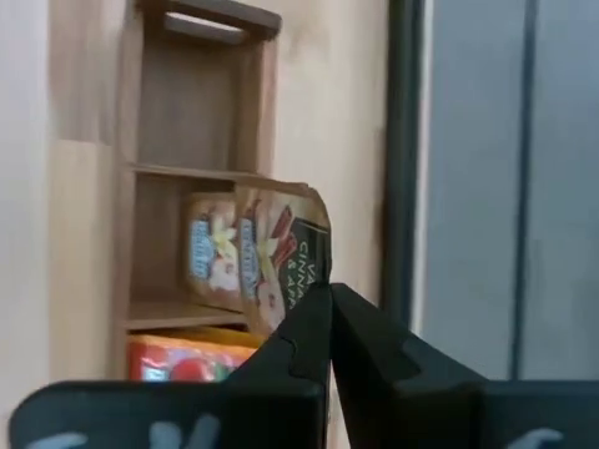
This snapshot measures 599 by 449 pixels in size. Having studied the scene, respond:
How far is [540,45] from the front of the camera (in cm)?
171.8

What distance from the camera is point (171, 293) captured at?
0.239m

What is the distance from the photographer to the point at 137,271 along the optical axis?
236 millimetres

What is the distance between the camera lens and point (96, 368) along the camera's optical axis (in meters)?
0.232

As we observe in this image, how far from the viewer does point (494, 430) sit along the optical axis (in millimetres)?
37

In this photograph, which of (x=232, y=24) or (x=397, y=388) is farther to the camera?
(x=232, y=24)

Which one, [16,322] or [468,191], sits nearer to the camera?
[16,322]

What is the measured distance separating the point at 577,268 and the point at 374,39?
2049 mm

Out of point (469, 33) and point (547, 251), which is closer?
point (469, 33)

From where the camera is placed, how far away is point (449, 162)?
1503 millimetres

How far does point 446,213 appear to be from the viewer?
150.6 centimetres

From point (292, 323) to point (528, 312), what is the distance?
6.500ft

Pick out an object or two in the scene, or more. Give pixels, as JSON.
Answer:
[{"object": "beige sachet", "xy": [287, 255]}]

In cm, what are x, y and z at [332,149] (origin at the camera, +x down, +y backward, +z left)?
(-5.5, -29.7, -2.4)

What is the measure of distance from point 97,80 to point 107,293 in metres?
0.122

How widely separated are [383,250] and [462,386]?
285 mm

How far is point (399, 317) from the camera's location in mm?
315

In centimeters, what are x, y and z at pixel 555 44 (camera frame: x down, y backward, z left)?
(-77.6, -176.1, -110.3)
